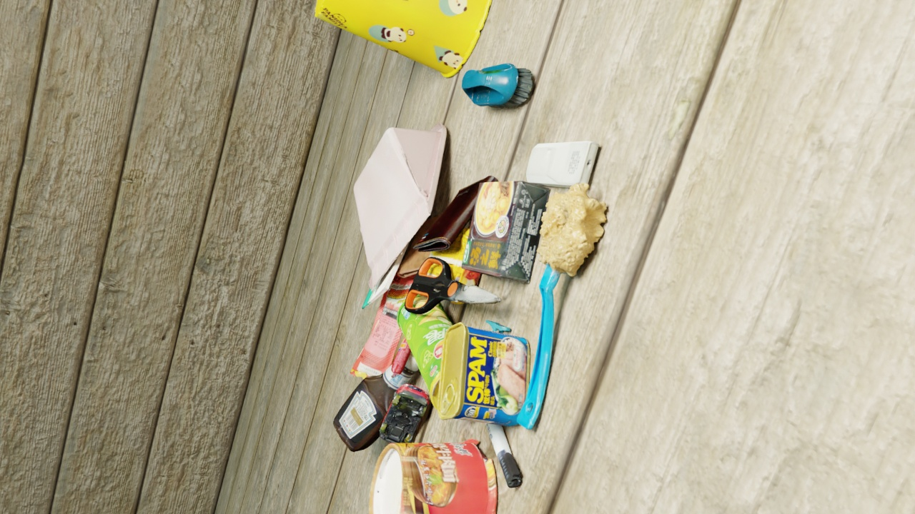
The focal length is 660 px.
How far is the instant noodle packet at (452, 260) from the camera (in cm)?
92.0
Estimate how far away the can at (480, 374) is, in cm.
71.0
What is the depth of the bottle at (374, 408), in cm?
102.2
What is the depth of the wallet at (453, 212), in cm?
91.0
